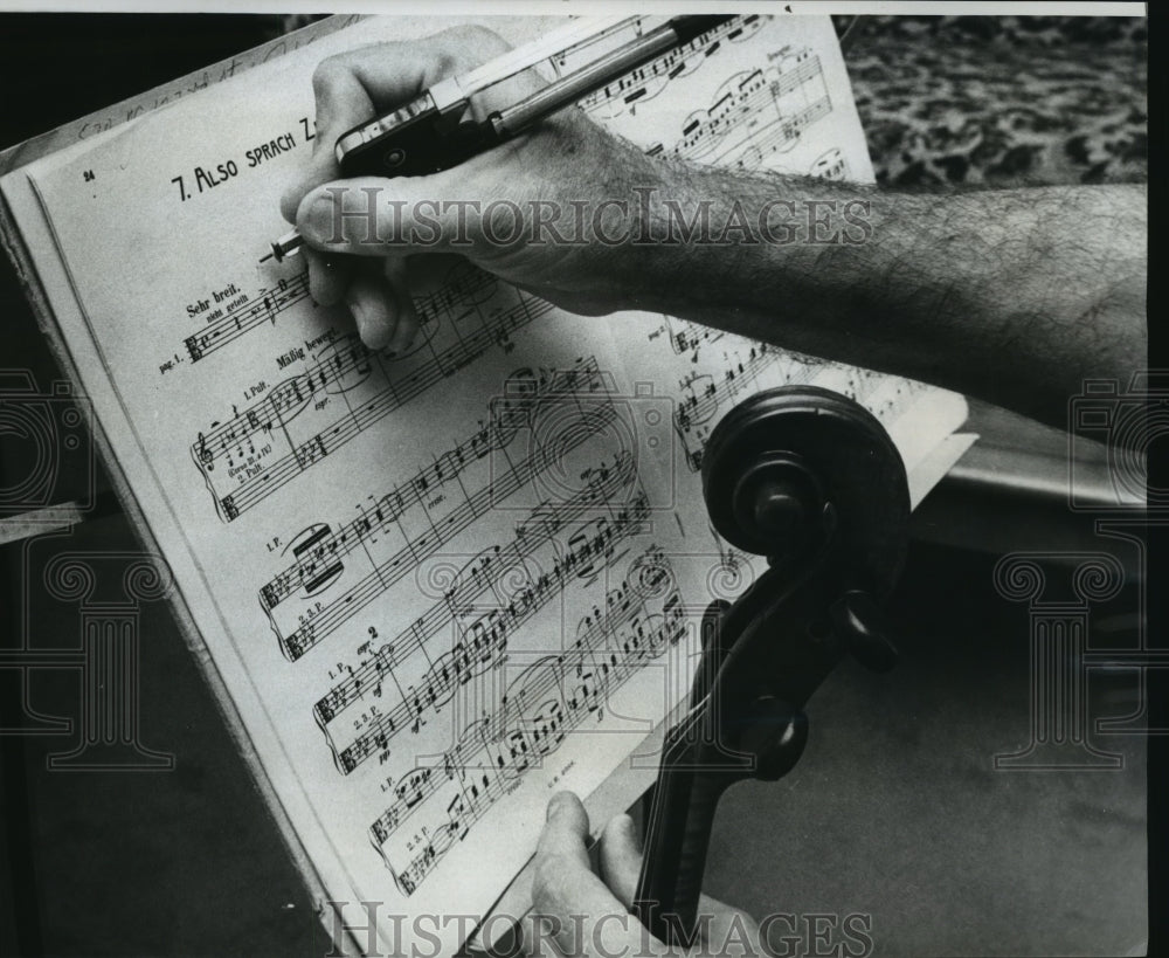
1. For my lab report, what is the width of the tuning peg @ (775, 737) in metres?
0.021
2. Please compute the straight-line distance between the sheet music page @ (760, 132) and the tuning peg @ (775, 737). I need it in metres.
0.204
